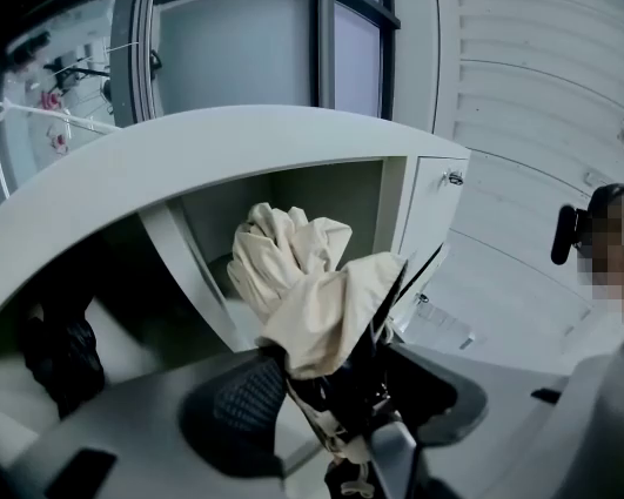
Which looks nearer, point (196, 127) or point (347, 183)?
point (196, 127)

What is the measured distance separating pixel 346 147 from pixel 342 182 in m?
0.142

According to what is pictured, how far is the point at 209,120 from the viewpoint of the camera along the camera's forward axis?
7.4 centimetres

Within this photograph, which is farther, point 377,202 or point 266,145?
point 377,202

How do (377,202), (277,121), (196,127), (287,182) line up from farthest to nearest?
1. (287,182)
2. (377,202)
3. (277,121)
4. (196,127)

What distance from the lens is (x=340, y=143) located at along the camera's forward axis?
130 millimetres

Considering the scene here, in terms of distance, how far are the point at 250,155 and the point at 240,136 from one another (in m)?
0.012

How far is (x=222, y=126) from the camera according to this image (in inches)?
3.13

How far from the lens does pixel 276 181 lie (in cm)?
45.8

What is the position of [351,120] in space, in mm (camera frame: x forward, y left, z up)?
(124, -29, 104)

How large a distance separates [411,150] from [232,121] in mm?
162

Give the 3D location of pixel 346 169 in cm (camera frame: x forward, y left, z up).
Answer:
(25.8, -5.0, 12.4)

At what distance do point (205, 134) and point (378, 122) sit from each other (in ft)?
0.471

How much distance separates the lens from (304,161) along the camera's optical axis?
120 mm

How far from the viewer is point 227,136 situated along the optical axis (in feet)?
0.274

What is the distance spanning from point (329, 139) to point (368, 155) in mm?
52

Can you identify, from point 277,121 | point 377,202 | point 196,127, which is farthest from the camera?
point 377,202

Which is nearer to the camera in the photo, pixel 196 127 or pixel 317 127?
pixel 196 127

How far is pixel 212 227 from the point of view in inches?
17.94

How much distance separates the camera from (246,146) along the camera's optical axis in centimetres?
9.2

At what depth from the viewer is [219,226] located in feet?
1.529

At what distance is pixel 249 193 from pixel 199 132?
0.437 meters

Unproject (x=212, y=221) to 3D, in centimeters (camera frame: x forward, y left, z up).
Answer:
(45.1, 26.6, 7.6)
